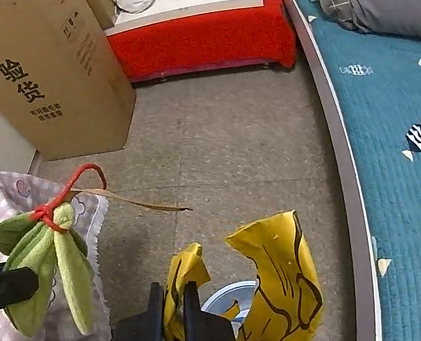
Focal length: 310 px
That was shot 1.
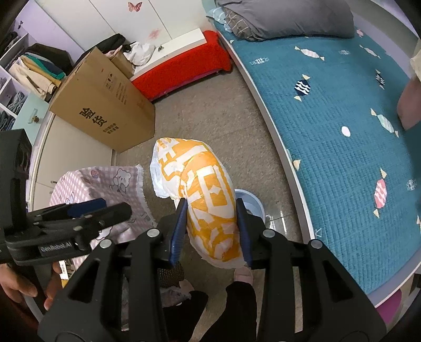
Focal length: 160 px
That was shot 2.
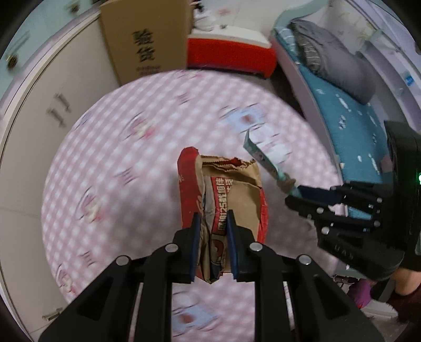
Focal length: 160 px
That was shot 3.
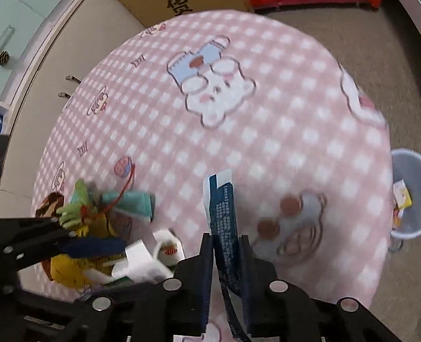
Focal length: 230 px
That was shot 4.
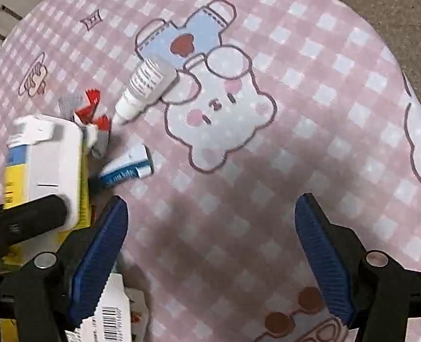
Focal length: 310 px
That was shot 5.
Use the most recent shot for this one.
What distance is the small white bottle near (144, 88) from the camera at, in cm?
21.4
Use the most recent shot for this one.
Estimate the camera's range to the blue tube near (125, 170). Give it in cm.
21.1
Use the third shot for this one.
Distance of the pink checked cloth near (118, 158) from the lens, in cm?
21.2
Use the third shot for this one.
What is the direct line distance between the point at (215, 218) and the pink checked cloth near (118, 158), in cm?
18.3
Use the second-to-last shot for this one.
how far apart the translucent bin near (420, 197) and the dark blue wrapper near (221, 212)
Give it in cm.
76.5
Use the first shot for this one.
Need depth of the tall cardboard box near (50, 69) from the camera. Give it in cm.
95.5
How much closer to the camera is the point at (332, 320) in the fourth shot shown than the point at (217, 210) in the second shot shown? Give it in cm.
4.3
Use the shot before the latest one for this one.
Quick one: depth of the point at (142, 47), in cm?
32.9
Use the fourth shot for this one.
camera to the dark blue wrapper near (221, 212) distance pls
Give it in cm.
12.0
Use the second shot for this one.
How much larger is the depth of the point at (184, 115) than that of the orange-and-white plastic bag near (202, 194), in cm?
114.5
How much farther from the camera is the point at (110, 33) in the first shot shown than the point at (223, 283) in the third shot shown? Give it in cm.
105.7
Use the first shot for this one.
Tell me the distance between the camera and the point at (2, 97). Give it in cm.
102.4
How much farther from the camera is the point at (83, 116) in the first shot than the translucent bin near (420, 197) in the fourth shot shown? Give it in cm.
66.3
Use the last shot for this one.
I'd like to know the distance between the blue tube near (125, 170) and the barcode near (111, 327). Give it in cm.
10.8
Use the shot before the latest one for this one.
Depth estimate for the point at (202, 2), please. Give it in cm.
80.4
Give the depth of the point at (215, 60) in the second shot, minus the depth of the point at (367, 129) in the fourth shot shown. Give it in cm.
95.0
